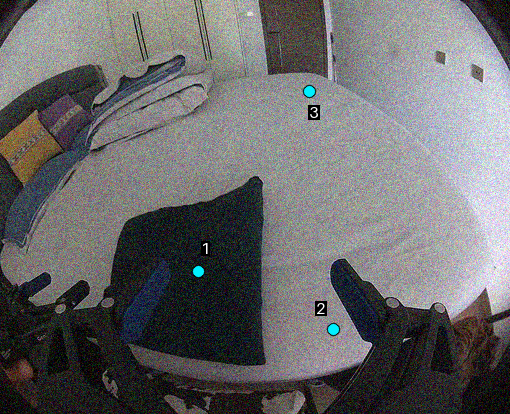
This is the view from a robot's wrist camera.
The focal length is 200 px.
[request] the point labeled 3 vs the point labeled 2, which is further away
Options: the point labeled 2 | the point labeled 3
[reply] the point labeled 3
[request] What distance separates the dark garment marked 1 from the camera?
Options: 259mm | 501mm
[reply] 259mm
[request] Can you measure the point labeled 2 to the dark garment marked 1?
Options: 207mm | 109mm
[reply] 207mm
